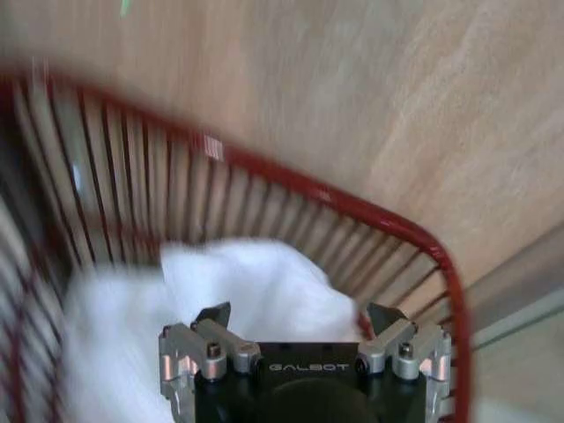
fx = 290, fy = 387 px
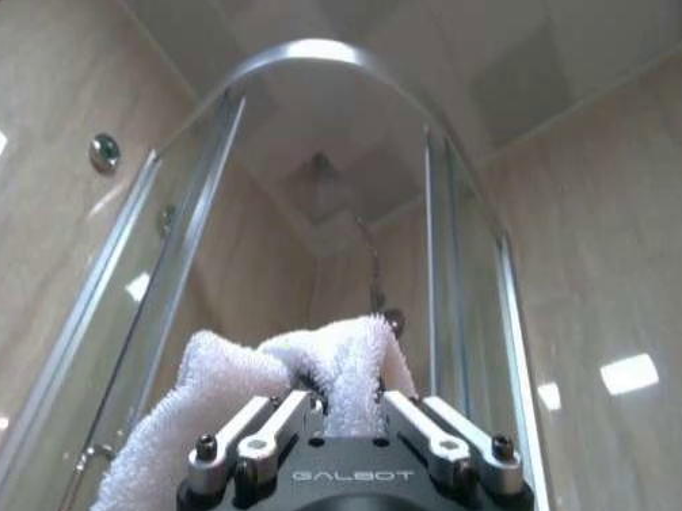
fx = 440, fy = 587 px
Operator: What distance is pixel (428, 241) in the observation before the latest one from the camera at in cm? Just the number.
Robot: 22.0
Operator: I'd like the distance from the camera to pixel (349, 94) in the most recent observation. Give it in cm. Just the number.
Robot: 158.5
